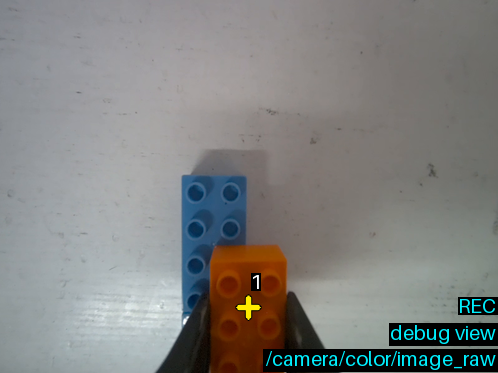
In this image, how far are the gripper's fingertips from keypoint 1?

around 1.1 cm

